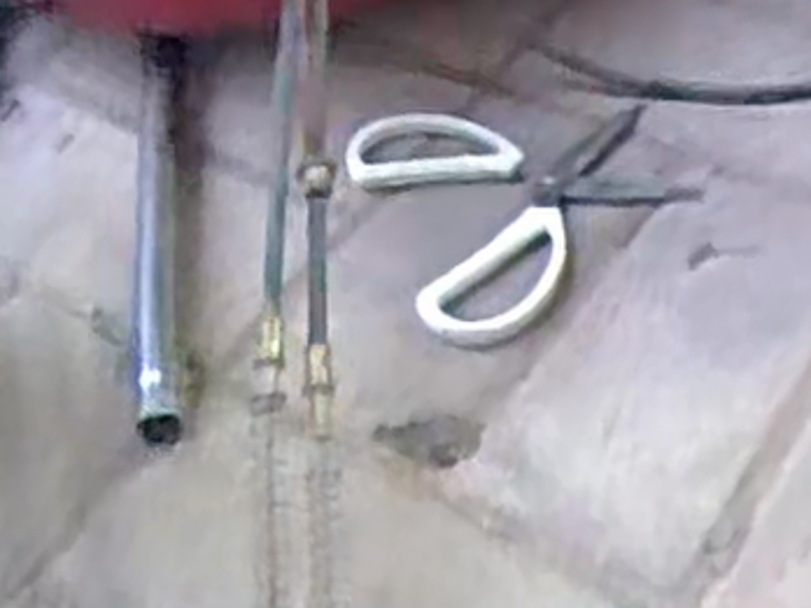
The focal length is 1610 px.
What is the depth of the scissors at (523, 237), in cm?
66.9
